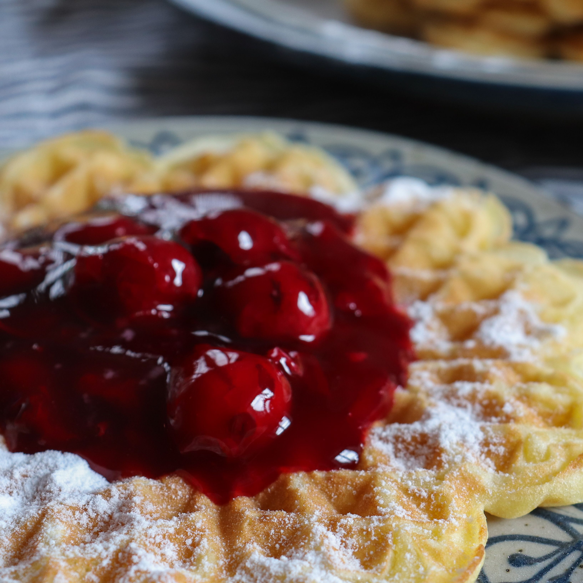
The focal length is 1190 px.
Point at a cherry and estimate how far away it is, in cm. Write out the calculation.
Pixel: (135, 279)
Endpoints: (72, 286), (199, 275)
Size in the image = √((199 − 72)² + (286 − 275)²) = 127 px
True size ≈ 2.3 cm
Depth = focal length × true size / size in the image = 1190 × 2.3 / 127 = 21.6 cm
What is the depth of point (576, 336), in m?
0.237
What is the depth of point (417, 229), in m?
0.270
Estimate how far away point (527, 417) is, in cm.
22.0
